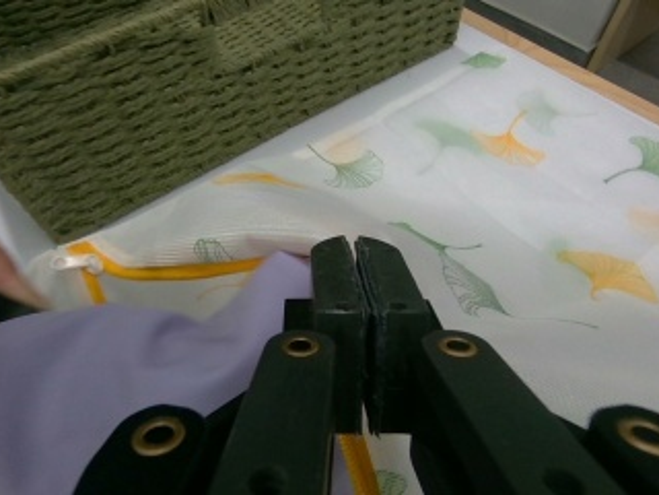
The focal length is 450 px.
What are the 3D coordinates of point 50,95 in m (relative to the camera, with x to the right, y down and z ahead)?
(-0.149, -0.081, 0.231)

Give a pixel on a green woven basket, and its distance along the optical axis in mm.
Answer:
(186,102), 284 mm

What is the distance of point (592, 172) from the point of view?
0.324 m

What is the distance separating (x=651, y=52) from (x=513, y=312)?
145.9 centimetres

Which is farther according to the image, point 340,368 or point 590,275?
point 590,275

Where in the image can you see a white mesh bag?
(575, 207)

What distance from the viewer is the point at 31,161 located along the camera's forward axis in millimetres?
247

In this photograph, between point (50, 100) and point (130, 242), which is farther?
point (130, 242)

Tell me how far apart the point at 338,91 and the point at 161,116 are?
0.147m

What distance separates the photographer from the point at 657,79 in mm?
1241

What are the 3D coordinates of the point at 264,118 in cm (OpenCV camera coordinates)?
(-4.8, -9.6, 33.2)

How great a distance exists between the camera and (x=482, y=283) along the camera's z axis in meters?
0.274

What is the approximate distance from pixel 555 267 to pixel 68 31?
1.586 feet

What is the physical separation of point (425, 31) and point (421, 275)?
224 mm

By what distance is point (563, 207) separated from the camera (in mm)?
306

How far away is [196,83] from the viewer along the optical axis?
0.280m

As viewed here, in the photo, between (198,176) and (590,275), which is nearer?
(590,275)

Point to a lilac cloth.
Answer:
[71,392]

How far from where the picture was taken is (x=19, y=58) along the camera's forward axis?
0.408m

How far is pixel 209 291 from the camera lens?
0.271 m
